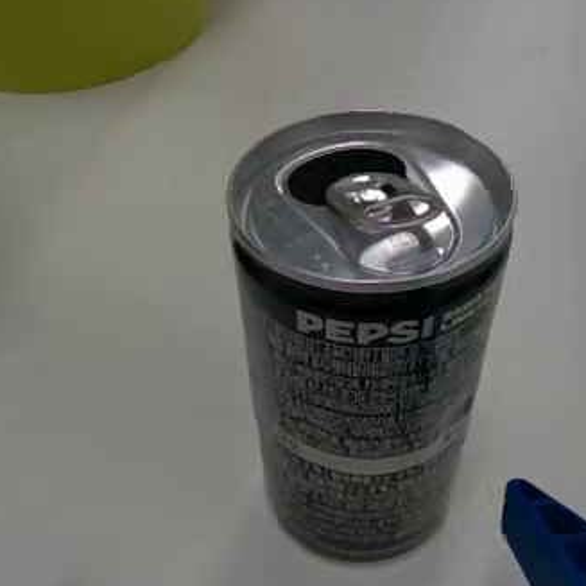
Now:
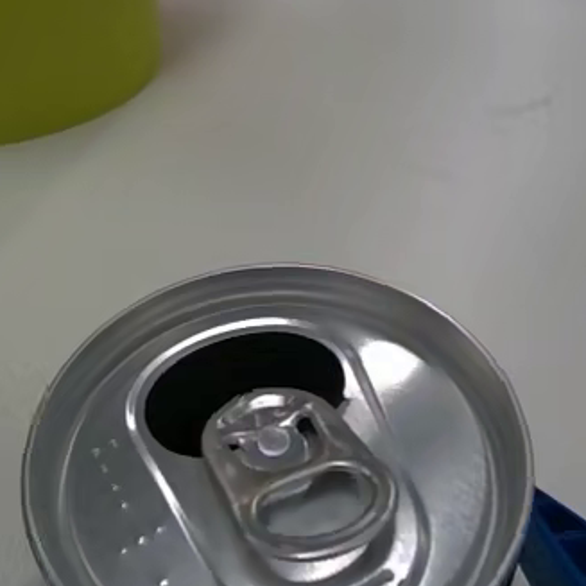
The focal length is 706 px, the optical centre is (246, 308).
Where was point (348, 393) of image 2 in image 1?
[408, 174]
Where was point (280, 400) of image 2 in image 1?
[369, 178]
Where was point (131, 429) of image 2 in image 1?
[281, 193]
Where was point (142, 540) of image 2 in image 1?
[298, 239]
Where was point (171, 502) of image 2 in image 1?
[311, 224]
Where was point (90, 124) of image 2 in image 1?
[149, 72]
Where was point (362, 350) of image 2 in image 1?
[415, 155]
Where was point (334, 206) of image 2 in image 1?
hidden
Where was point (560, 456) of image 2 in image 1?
[548, 307]
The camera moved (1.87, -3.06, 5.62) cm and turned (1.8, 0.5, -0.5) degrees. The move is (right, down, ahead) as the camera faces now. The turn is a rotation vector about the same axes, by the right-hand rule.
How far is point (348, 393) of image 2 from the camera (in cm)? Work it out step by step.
In image 1: (408, 174)
Lens distortion: small
With the camera's turn undone = (408, 174) rotated by (-1.8, -0.5, 0.5) degrees = (402, 198)
Disparity in y = 198 − 393 = -195 px
Pixels from centre = 198 − 308 = -110 px
Depth = (focal length × move down − pixels from centre × move ahead) / disparity = (706 × (-3.06) − (-110) × 5.62) / (-195) = (-2160.36 − (-618.2)) / (-195) = -1542.16 / (-195) = 7.9 cm
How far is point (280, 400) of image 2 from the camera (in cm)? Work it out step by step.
In image 1: (369, 178)
Lens distortion: small
With the camera's turn undone = (369, 178) rotated by (-1.8, -0.5, 0.5) degrees = (363, 202)
Disparity in y = 202 − 400 = -198 px
Pixels from centre = 202 − 308 = -106 px
Depth = (focal length × move down − pixels from centre × move ahead) / disparity = (706 × (-3.06) − (-106) × 5.62) / (-198) = (-2160.36 − (-595.72)) / (-198) = -1564.64 / (-198) = 7.9 cm
